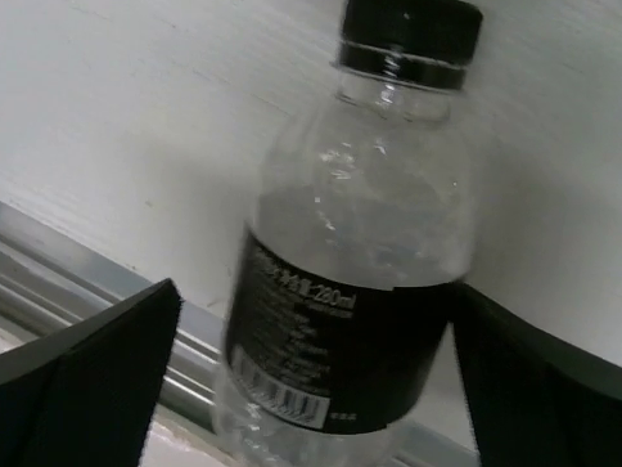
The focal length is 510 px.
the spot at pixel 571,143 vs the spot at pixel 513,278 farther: The spot at pixel 513,278
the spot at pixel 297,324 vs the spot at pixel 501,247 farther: The spot at pixel 501,247
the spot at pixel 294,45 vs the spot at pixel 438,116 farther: The spot at pixel 294,45
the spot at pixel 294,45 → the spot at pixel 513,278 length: 9.5 centimeters
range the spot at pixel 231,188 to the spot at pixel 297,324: 6.9 centimeters
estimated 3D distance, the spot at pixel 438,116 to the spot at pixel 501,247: 5.2 centimeters
